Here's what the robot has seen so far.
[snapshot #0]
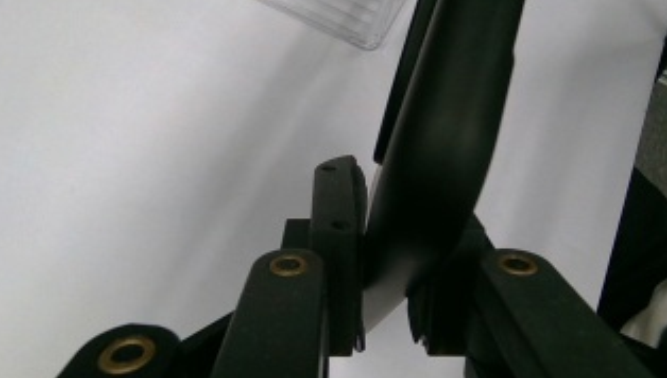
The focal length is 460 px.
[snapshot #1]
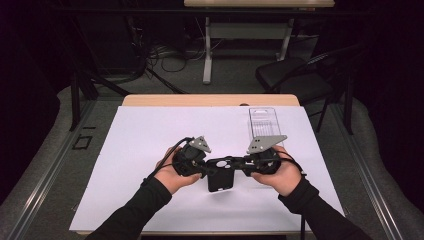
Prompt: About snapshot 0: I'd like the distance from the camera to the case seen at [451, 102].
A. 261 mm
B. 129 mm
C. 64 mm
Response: C. 64 mm

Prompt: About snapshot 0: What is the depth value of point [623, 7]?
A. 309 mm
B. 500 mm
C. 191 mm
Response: A. 309 mm

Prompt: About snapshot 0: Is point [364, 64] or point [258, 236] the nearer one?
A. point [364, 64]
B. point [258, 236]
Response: B. point [258, 236]

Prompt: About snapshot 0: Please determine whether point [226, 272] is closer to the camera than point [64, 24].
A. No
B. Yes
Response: B. Yes

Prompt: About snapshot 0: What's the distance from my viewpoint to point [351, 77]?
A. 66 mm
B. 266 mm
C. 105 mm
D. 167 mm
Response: B. 266 mm

